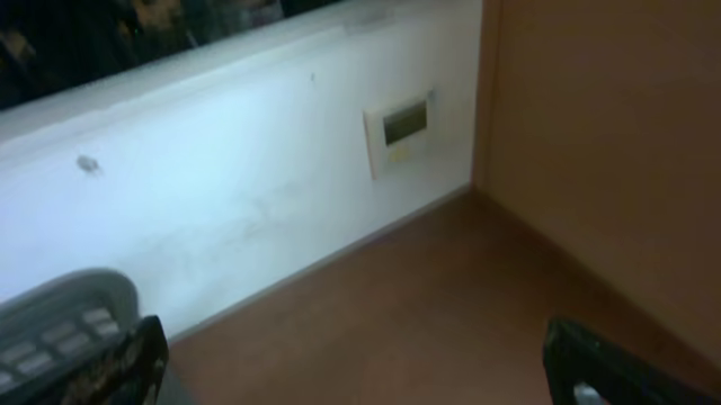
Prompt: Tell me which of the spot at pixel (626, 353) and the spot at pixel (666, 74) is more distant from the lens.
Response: spot at pixel (666, 74)

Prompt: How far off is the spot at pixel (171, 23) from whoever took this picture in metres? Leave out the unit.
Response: 0.416

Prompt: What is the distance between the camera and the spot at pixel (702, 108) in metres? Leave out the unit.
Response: 0.359

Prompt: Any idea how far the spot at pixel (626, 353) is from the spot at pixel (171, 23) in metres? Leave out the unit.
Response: 0.495

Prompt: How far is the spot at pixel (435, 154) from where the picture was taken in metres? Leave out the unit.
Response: 0.673

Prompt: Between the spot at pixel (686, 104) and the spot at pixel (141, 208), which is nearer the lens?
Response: spot at pixel (686, 104)

